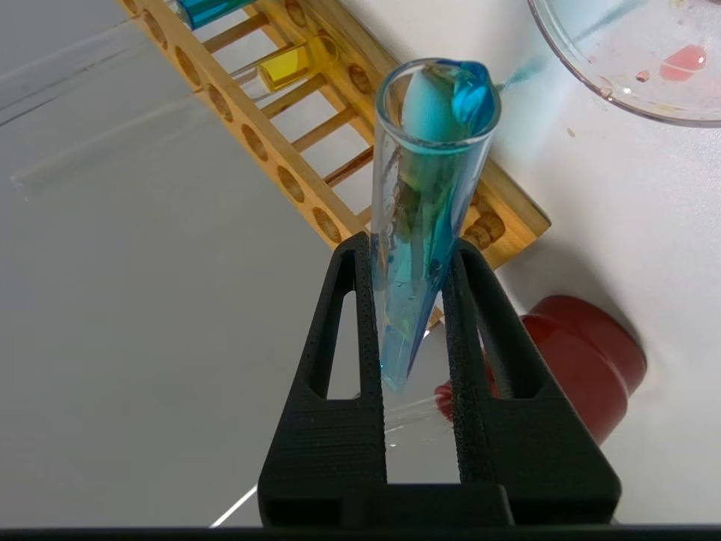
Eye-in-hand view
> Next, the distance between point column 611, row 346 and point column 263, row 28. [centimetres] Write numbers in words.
Twenty-nine centimetres
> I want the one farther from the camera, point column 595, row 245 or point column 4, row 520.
Point column 4, row 520
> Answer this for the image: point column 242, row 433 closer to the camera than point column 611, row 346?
No
